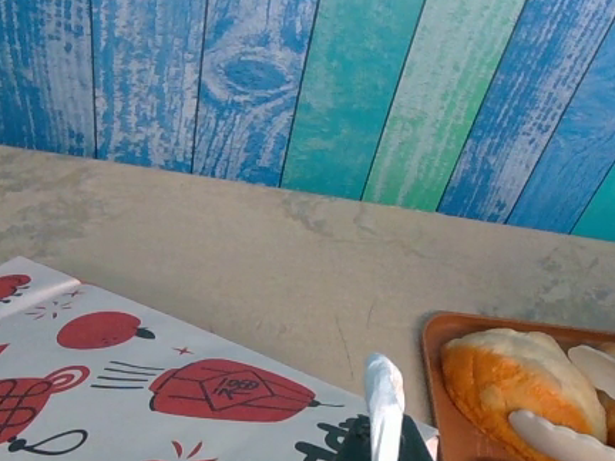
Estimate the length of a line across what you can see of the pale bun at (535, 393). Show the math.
Physical size ≈ 8.6 cm
Edges: (492, 437), (569, 360)
Size in pixels = √((569 − 492)² + (437 − 360)²) = 109 px
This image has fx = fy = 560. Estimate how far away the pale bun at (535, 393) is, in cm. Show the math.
Distance = focal length × physical size ÷ size in pixels = 560 × 8.6 ÷ 109 = 44.2 cm
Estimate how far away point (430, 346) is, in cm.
49.2
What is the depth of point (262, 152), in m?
0.59
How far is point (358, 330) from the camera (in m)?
0.48
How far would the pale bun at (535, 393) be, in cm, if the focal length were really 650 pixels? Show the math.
Distance = focal length × physical size ÷ size in pixels = 650 × 8.6 ÷ 109 = 51.3 cm
